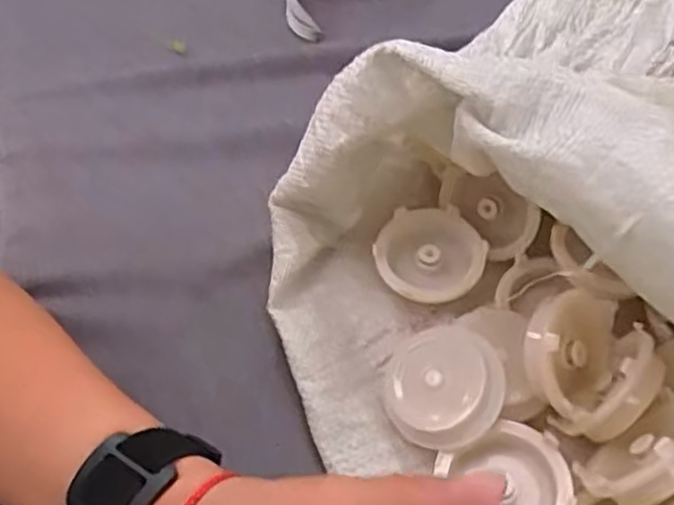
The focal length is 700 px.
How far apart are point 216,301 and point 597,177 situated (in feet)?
0.71

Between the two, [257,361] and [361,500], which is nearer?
[361,500]

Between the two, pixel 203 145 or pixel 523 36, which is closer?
pixel 523 36

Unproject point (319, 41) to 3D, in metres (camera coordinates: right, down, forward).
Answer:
(-0.013, -0.155, 0.517)

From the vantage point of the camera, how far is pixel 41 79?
49.9 cm

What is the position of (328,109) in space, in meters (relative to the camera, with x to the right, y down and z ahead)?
(-0.004, -0.069, 0.338)

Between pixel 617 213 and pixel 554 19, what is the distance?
0.534ft

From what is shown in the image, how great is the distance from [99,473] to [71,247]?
18.2cm

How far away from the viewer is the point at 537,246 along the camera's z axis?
1.228 ft

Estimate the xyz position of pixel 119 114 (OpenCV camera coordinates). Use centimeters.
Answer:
(-15.0, -9.5, 47.9)

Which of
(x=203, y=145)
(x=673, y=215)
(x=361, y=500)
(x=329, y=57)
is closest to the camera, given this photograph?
(x=361, y=500)

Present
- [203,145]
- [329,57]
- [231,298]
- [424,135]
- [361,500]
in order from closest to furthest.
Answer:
[361,500] < [424,135] < [231,298] < [203,145] < [329,57]

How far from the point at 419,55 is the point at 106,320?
0.22 m

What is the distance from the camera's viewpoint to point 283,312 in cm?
36.2

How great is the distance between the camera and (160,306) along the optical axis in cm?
38.7

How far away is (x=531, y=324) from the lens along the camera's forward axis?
0.34 metres

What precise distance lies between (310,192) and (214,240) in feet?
0.26

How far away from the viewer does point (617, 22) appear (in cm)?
35.8

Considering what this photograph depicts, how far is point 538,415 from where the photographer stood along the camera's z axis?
33.3 cm

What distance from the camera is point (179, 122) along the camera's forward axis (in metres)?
0.47

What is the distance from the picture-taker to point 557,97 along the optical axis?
282mm

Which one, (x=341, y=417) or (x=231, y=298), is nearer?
(x=341, y=417)

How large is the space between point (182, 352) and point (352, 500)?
18.2 cm
